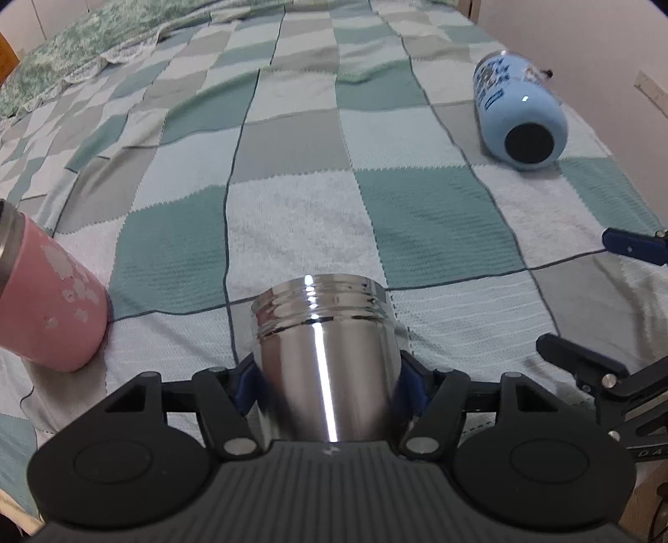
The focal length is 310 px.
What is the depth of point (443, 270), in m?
0.19
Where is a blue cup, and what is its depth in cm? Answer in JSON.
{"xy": [522, 125], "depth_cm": 19.3}
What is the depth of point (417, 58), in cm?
33.3
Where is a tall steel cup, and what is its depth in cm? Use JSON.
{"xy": [328, 359], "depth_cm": 11.0}
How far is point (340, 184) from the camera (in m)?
0.23
